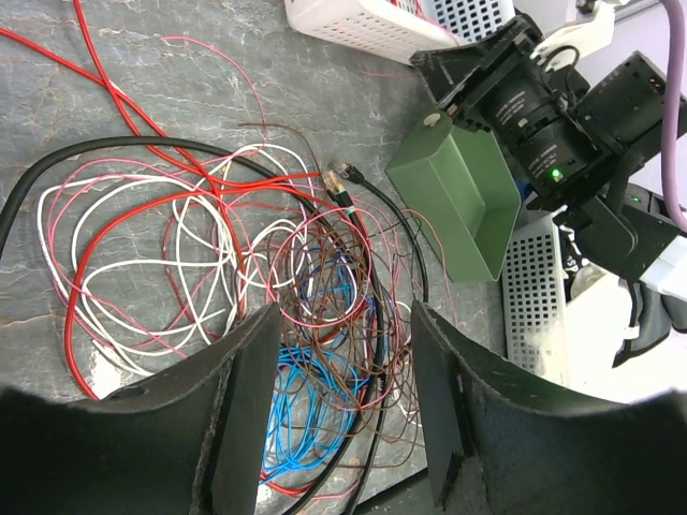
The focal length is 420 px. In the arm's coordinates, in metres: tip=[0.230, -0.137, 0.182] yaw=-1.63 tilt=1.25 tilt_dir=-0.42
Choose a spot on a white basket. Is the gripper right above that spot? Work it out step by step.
White basket: at (347, 29)
Where the gripper would land: (146, 329)
Offset right in the image ~ 0.124 m
Offset up in the image ~ 0.266 m
Image right, in the arm's axes = (cos(yaw), sin(yaw)) = (cos(-1.63), sin(-1.63)) = (-0.059, -0.998)
Image up, in the arm's axes = (-sin(yaw), cos(yaw)) = (0.998, -0.059)
Move = offset right * image right + offset up * image up = 0.124 * (-0.059, -0.998) + 0.266 * (0.998, -0.059) = (0.258, -0.139) m
Target = tip + move = (0.230, -0.137) + (0.258, -0.139) = (0.488, -0.276) m
Distance to move = sqrt(0.258**2 + (-0.139)**2) = 0.293 m
Lined up (within 0.02 m)? 0.293 >= 0.02, so no
